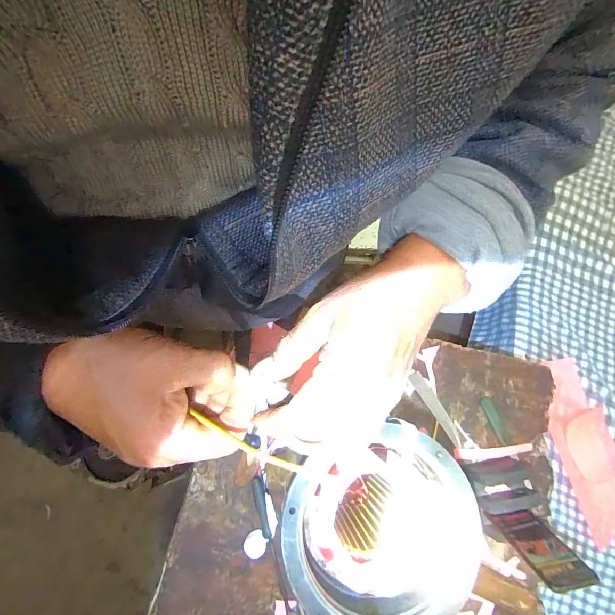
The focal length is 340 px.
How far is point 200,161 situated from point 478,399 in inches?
29.94

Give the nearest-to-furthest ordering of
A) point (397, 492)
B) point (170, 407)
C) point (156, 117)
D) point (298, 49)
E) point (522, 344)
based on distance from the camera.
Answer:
point (298, 49) < point (156, 117) < point (170, 407) < point (397, 492) < point (522, 344)

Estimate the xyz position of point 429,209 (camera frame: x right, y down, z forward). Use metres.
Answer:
(0.078, -0.063, 0.218)

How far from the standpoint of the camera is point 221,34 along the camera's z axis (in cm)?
14.2

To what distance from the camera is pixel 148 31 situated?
137mm

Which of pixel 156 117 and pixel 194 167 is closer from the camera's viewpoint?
pixel 156 117

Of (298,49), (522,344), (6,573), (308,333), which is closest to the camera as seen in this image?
(298,49)

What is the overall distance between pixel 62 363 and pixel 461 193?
0.816 ft

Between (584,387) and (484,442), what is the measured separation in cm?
49.5

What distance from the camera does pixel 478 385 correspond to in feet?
2.49

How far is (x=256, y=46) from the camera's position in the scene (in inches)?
3.73

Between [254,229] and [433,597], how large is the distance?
42.6 centimetres

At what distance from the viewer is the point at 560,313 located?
1.05m

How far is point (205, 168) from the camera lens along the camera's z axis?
0.21 meters

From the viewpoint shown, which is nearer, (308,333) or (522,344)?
(308,333)

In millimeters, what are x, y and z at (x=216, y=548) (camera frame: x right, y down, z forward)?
(-173, 458, 646)

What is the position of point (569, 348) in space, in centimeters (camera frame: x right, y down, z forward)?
(78.0, 12.3, 101.0)

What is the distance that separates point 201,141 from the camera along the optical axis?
0.20 metres

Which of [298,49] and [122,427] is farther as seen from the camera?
[122,427]

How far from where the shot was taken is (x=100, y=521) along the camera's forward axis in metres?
1.13

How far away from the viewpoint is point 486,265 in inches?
8.59

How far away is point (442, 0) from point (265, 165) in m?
0.10

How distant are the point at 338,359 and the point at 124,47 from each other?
18.2 centimetres
